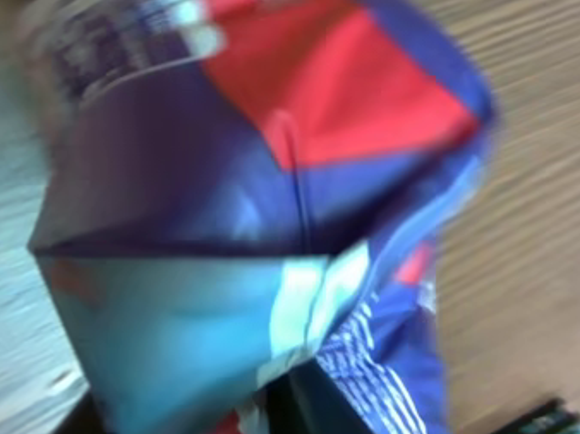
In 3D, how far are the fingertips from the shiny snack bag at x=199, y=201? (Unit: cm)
3.2
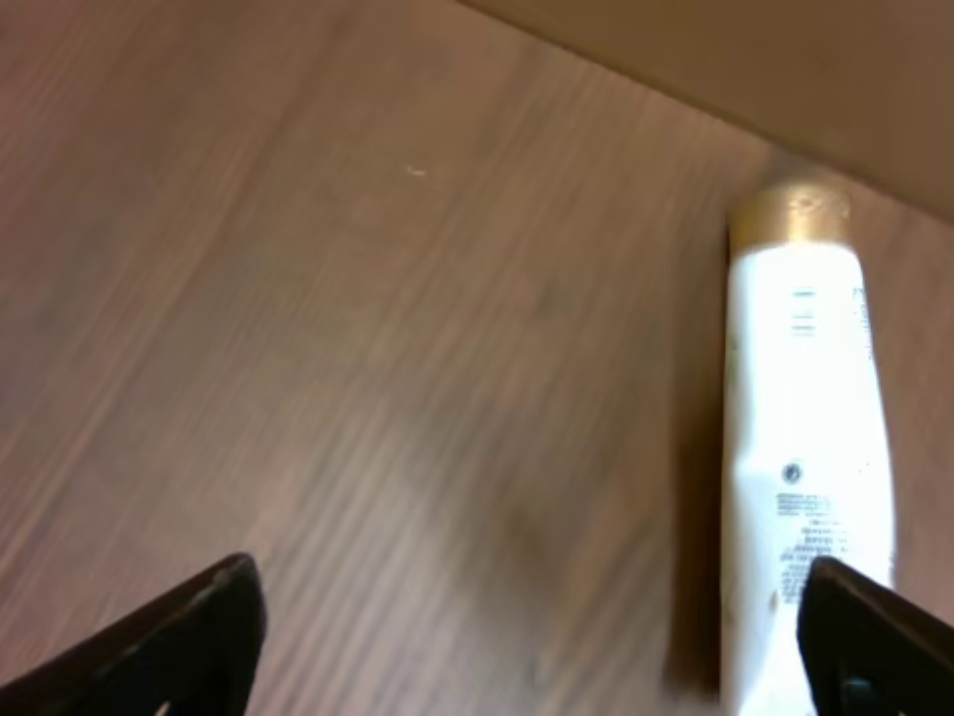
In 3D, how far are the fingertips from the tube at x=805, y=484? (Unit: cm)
16.7
